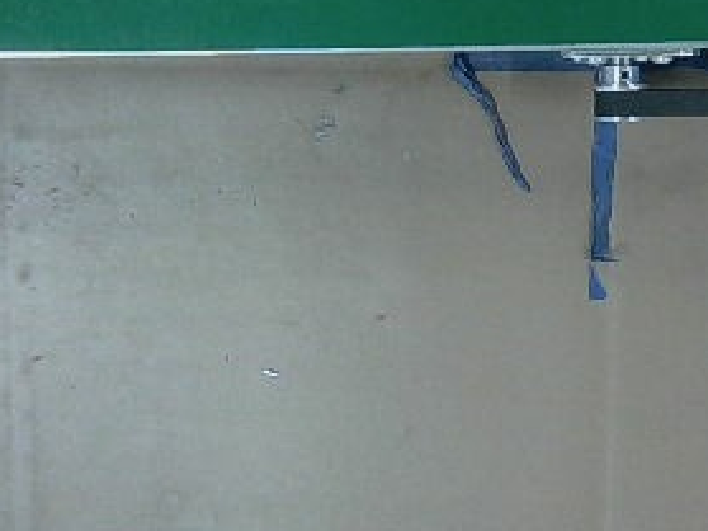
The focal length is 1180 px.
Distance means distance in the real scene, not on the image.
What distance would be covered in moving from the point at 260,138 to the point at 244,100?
17 millimetres

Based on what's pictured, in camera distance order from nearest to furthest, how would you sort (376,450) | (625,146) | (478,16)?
(478,16)
(625,146)
(376,450)

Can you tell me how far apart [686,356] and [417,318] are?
0.116m

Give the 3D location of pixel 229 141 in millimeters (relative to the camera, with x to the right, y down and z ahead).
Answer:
(-52, -53, 505)

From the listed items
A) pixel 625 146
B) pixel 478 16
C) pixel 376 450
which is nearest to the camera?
pixel 478 16

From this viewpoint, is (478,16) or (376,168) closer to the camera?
(478,16)

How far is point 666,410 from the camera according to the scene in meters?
0.500

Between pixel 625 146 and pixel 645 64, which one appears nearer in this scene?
pixel 645 64

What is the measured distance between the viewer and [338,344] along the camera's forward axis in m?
0.513

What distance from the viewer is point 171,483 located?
53.2 centimetres

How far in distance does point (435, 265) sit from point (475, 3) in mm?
129

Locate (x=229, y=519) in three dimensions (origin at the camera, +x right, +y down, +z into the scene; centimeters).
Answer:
(-5.3, 10.9, 53.1)

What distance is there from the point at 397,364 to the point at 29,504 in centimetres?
17.1

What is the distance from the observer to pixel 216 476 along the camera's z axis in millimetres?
529

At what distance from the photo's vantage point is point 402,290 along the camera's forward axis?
50.6 centimetres

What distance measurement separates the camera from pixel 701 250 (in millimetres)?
487

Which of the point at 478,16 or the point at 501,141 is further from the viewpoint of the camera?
the point at 501,141

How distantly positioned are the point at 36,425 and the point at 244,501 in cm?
9.5

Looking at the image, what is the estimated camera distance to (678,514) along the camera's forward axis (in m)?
0.506

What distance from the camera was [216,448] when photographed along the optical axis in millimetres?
527

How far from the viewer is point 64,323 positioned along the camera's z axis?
0.527m

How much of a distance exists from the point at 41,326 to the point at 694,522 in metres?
0.292

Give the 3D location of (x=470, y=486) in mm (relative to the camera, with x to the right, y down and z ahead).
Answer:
(51, 95, 515)
